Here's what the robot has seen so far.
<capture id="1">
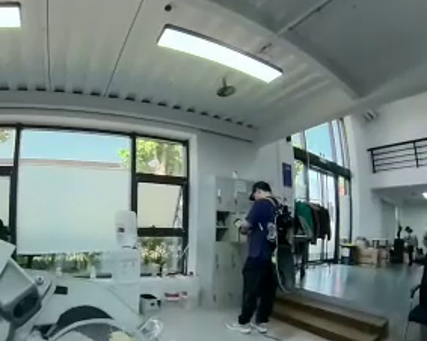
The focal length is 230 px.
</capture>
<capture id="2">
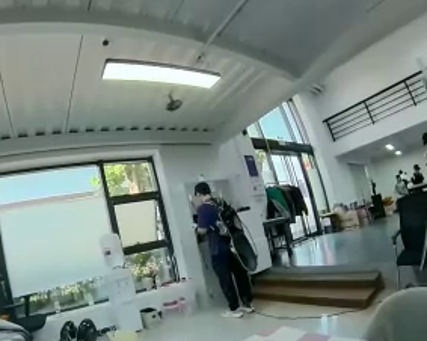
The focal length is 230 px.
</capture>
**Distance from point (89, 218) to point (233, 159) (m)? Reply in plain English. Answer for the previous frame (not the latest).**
The direct distance between point (233, 159) and point (89, 218) works out to 2.54 metres.

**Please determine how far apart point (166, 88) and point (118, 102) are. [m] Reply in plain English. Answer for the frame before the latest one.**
A straight line from point (166, 88) to point (118, 102) would be 0.69 metres long.

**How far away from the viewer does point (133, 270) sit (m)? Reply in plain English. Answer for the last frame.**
Along the camera's viewing axis, point (133, 270) is 3.11 metres out.

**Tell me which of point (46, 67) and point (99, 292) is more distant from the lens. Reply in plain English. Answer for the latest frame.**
Between point (99, 292) and point (46, 67), the one that lies farther from the camera is point (99, 292).

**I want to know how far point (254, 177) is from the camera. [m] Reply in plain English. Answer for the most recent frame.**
The distance between the lens and point (254, 177) is 5.00 metres.

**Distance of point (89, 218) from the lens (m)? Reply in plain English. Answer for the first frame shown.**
Along the camera's viewing axis, point (89, 218) is 2.80 metres out.

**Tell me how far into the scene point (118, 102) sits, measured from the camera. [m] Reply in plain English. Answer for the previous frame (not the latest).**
Point (118, 102) is at a depth of 3.07 metres.

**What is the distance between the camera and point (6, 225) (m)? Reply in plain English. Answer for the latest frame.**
The distance from the camera to point (6, 225) is 2.17 metres.

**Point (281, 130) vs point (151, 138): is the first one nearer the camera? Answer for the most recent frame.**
No.

